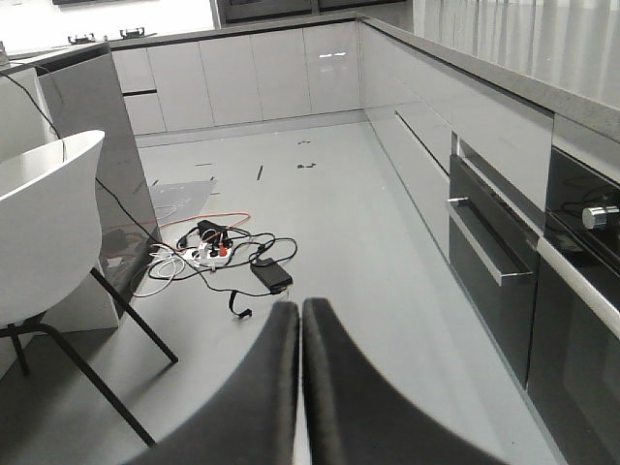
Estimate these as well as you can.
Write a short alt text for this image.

Cables lie tangled on a pale floor between cabinets and a white chair.

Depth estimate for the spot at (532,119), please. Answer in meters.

0.87 m

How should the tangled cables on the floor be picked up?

Gently, without yanking the cords.

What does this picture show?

It shows a kitchen-like room with white and grey cabinets, a white chair with dark legs on the left, and a tangle of cables with a power strip on a pale floor.

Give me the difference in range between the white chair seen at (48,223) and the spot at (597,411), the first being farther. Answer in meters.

0.13 m

